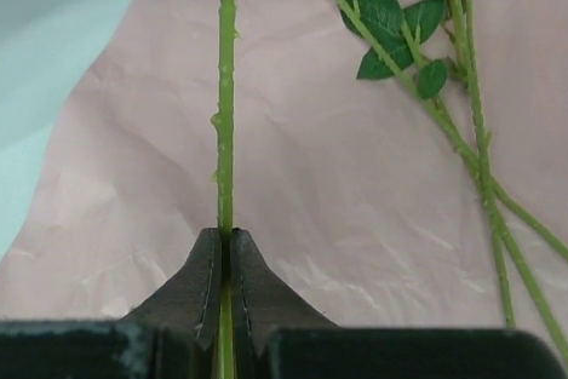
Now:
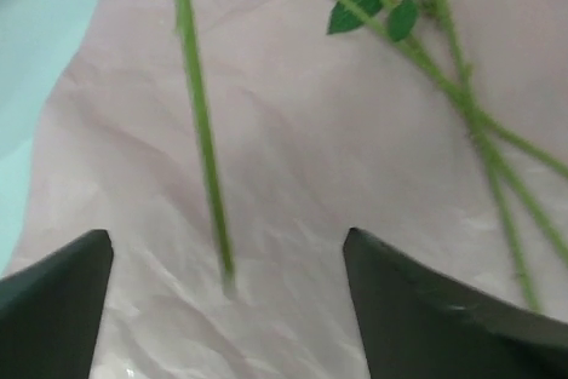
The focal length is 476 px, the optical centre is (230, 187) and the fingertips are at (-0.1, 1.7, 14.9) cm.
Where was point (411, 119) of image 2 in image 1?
[426, 175]
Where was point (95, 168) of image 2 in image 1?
[111, 172]
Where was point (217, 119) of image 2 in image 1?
[239, 143]
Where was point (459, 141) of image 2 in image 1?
[469, 204]
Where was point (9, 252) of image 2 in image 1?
[8, 242]
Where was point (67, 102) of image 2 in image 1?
[90, 98]
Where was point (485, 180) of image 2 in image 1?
[488, 246]
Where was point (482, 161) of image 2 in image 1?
[488, 227]
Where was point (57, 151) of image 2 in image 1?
[74, 147]
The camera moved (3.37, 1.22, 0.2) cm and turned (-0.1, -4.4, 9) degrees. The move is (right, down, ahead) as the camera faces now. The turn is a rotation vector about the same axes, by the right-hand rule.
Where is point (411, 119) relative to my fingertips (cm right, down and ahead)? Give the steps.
Match in image 1: (426, 175)
Lens distortion: small
Corrected for the turn = (426, 175) rotated by (0.1, 4.4, -9) degrees = (466, 139)
Shift in x = 466 - 411 = 55 px
Pixels from centre = 466 - 230 = 236 px
Depth = (focal length · move right - pixels from centre · move ahead) / shift = (476 · 3.37 - 236 · 0.2) / 55 = (1604.12 - 47.2) / 55 = 1556.92 / 55 = 28.3 cm
Right of the camera = (x - centre x) · depth / focal length = (411 - 230) · 28.3 / 476 = 10.8 cm
Down from the camera = (y - centre y) · depth / focal length = (119 - 187) · 28.3 / 476 = -4.0 cm
From the fingertips = (right, down, depth) - fingertips = (10.8, -4.0, 28.3) - (-0.1, 1.7, 14.9) = (10.9, -5.7, 13.4) cm
Between the fingers? no
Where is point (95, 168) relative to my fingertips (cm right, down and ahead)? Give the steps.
Match in image 1: (111, 172)
Lens distortion: small
Corrected for the turn = (111, 172) rotated by (0.1, 4.4, -9) degrees = (148, 187)
Shift in x = 148 - 95 = 53 px
Pixels from centre = 148 - 230 = -82 px
Depth = (focal length · move right - pixels from centre · move ahead) / shift = (476 · 3.37 - (-82) · 0.2) / 53 = (1604.12 - (-16.4)) / 53 = 1620.52 / 53 = 30.6 cm
Right of the camera = (x - centre x) · depth / focal length = (95 - 230) · 30.6 / 476 = -8.7 cm
Down from the camera = (y - centre y) · depth / focal length = (168 - 187) · 30.6 / 476 = -1.2 cm
From the fingertips = (right, down, depth) - fingertips = (-8.7, -1.2, 30.6) - (-0.1, 1.7, 14.9) = (-8.6, -2.9, 15.7) cm
Between the fingers? no
